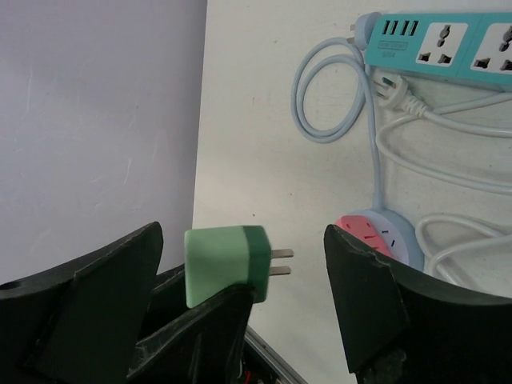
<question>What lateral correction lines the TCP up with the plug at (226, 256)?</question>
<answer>Left 0.009 m</answer>
